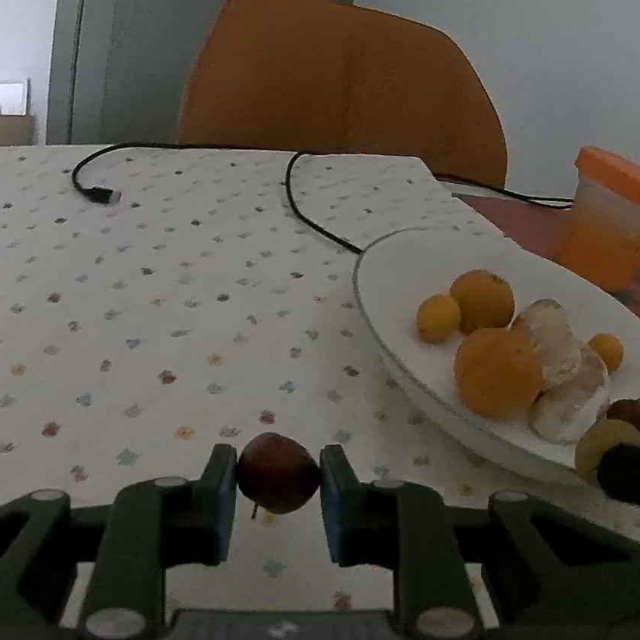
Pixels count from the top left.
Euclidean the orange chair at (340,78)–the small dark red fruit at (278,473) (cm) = 70
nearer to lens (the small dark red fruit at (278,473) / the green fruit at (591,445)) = small dark red fruit
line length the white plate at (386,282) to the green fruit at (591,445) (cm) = 15
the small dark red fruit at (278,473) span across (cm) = 2
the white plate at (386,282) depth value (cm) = 30
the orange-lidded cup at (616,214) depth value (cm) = 42
